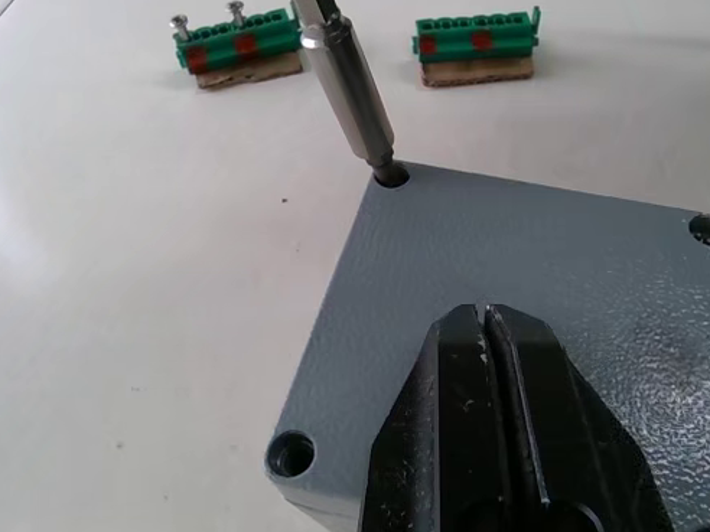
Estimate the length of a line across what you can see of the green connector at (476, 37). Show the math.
Real size: about 4.9 cm
Endpoints: (412, 45), (537, 30)
Size in the image = sqrt((537 - 412)^2 + (45 - 30)^2) = 126 px
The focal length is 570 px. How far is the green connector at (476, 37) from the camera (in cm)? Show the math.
Distance from the camera = focal length * real size / size in the image = 570 * 4.9 / 126 = 22.2 cm
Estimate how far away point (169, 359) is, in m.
0.169
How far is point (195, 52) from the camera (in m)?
0.223
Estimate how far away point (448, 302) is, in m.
0.108
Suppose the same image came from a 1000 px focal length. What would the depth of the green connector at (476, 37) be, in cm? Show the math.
Distance from the camera = focal length * real size / size in the image = 1000 * 4.9 / 126 = 38.9 cm
